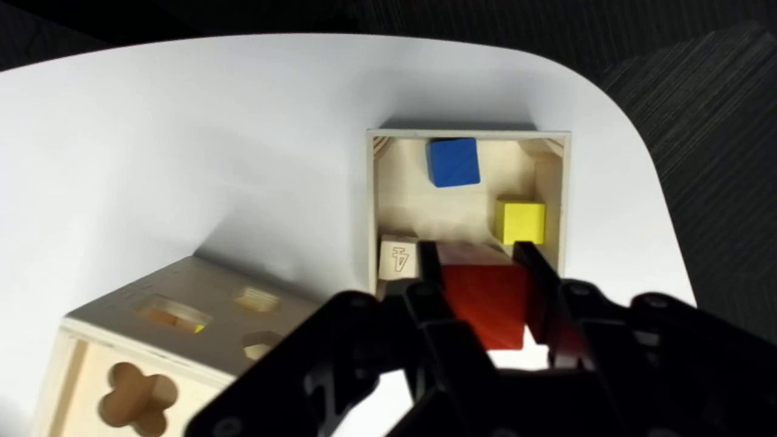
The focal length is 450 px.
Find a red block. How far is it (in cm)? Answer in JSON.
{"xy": [486, 303], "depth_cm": 14.6}
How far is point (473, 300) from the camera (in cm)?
14.7
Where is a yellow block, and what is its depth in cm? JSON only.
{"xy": [522, 223], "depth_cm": 32.7}
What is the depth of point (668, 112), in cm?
107.9
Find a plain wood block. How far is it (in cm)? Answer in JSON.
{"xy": [399, 259], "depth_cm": 32.6}
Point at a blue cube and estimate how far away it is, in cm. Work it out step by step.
Position in the image: (454, 162)
Opposite edges: (428, 164), (478, 159)
Apparent size = sqrt((478 - 428)**2 + (164 - 159)**2) = 50 px
Physical size ~ 3.3 cm
Depth = focal length * physical size / apparent size = 450 * 3.3 / 50 = 29.7 cm
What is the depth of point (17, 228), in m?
0.355
